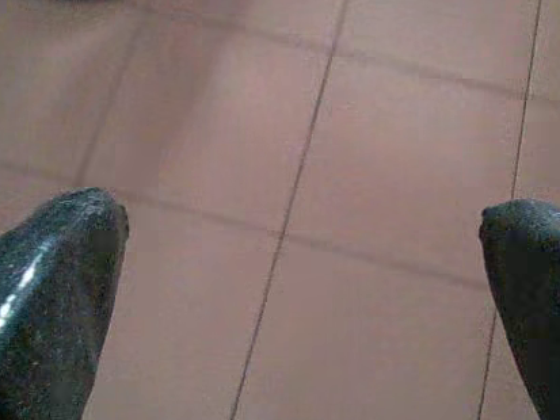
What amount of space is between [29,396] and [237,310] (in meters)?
0.647

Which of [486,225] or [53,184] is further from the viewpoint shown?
[53,184]

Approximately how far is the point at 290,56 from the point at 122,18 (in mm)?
262

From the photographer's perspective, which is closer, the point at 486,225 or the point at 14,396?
the point at 14,396

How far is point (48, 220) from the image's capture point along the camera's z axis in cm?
7.9

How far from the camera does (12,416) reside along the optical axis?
0.062 metres

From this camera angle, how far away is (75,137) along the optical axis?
785mm

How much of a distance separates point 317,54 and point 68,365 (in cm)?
76.7

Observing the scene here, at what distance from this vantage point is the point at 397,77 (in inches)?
30.84

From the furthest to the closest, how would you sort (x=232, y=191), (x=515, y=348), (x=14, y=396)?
(x=232, y=191), (x=515, y=348), (x=14, y=396)

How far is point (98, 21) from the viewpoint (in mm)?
827

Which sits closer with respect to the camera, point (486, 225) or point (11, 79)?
point (486, 225)

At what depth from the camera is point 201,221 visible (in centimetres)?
74.1

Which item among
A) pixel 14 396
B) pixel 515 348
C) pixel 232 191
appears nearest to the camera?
pixel 14 396

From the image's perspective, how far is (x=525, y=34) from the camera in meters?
0.799

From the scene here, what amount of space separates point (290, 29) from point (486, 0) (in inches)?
11.69

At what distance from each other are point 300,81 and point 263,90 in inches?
2.12

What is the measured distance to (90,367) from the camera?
0.277 feet

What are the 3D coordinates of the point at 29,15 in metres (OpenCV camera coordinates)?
(-0.382, -0.296, 0.834)

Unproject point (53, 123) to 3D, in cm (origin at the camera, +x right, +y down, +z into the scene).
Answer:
(-32.5, -12.4, 79.1)

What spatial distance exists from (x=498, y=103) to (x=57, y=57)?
64.6 cm

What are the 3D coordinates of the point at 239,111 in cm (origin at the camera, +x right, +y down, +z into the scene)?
(-5.8, -14.0, 77.9)

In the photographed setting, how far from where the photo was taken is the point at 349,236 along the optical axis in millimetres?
727
